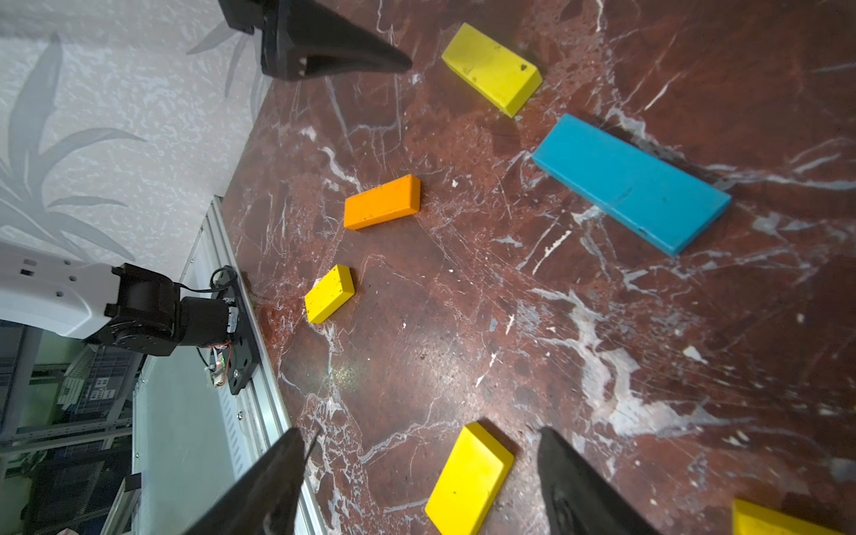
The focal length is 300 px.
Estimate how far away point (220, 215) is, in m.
0.592
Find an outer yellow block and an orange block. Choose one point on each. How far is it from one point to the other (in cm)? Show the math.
Outer yellow block: pixel (331, 292), depth: about 29.4 cm
Orange block: pixel (390, 201), depth: about 26.3 cm
Offset across the image: about 9.7 cm
Depth offset = 29.4 - 26.3 = 3.1 cm
Distance = sqrt(offset across the image^2 + depth offset^2) = sqrt(9.7^2 + 3.1^2) = 10.2 cm
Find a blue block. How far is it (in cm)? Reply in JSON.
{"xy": [661, 201], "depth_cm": 14.2}
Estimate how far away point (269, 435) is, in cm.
34.4
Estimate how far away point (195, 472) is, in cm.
45.2
